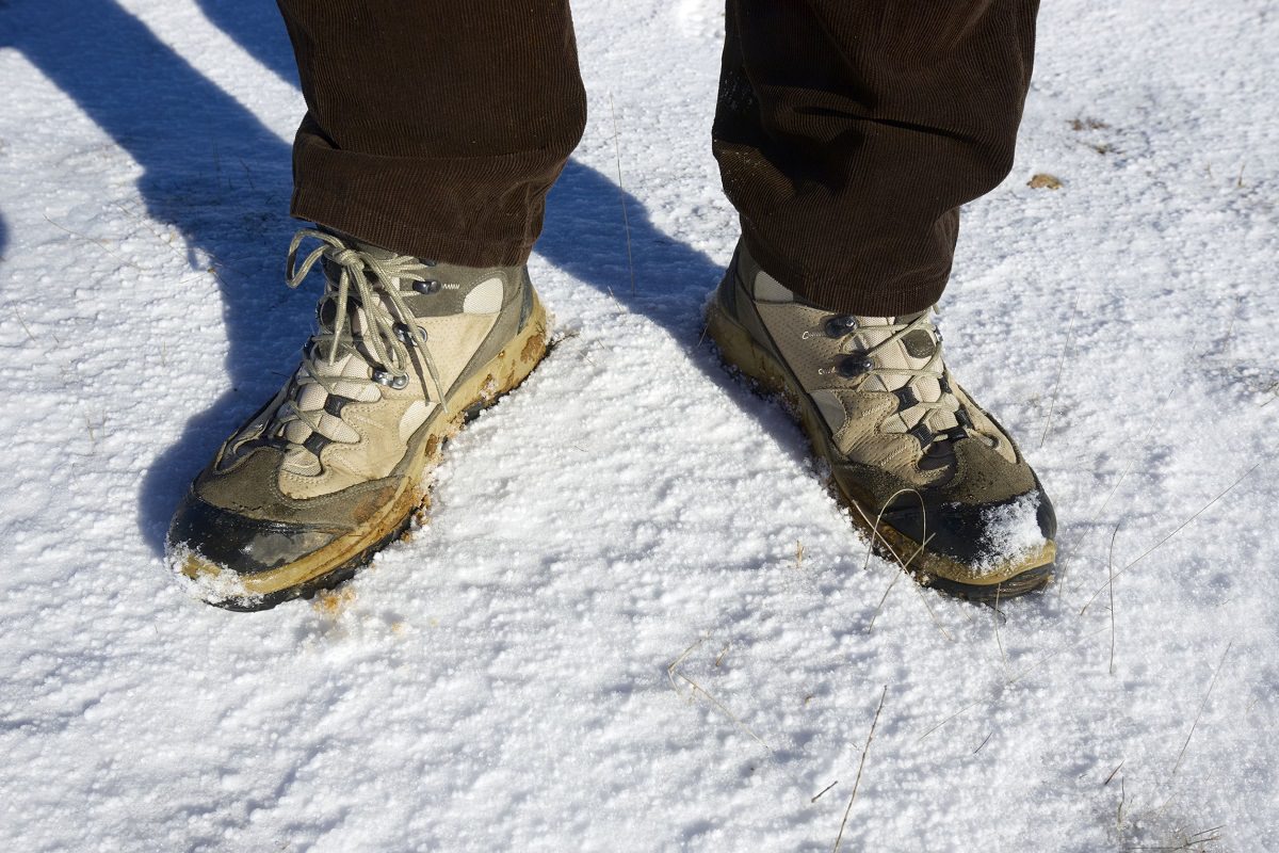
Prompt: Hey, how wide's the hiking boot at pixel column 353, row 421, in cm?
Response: 10.6

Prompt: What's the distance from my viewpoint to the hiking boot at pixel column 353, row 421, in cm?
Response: 69.4

